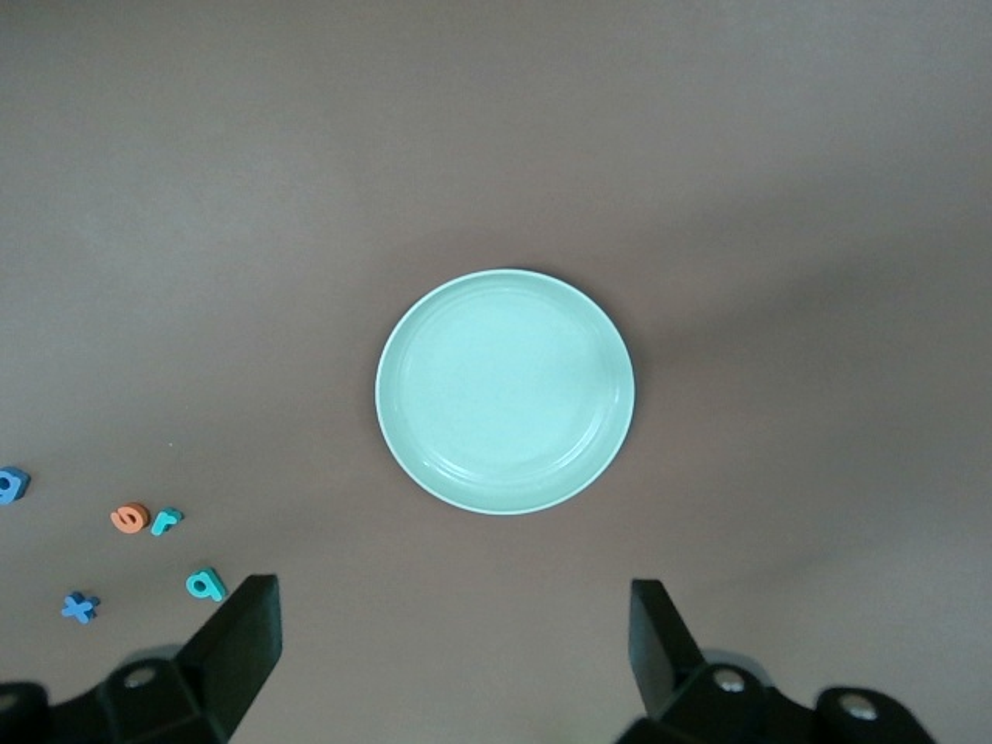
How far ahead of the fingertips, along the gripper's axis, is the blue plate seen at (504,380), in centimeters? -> 31.8 cm ahead.
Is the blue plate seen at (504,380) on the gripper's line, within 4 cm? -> yes
